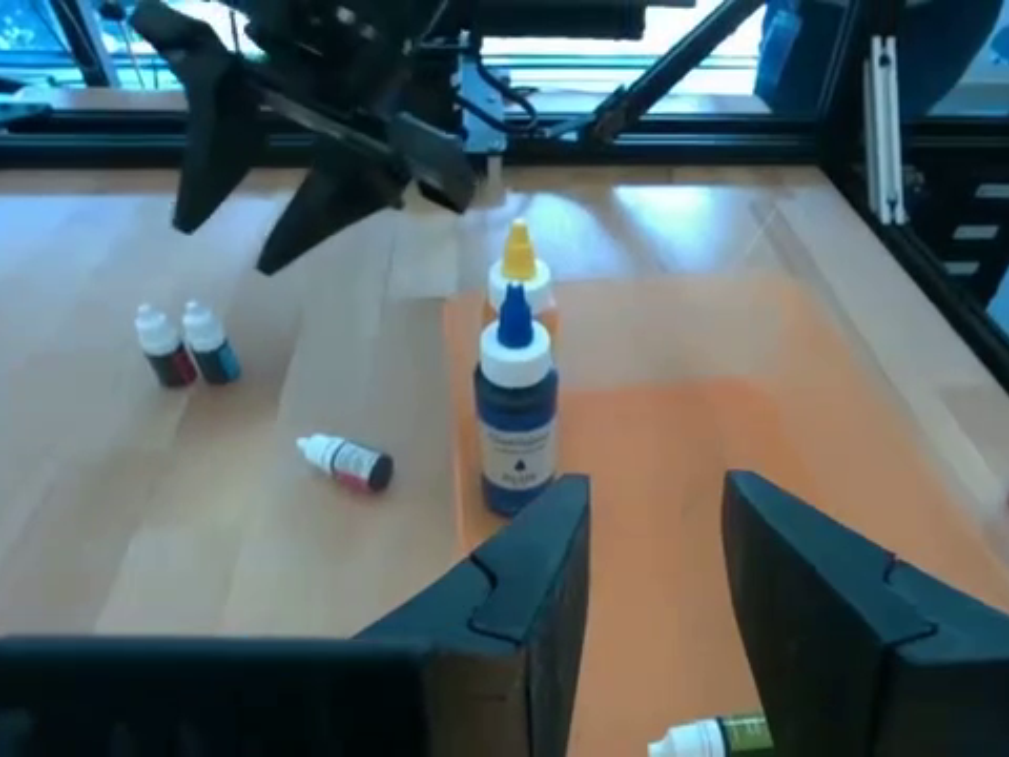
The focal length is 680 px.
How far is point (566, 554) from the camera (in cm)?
7.7
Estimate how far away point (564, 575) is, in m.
0.075
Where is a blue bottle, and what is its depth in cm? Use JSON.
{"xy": [518, 371], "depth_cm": 26.1}
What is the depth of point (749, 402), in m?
0.389
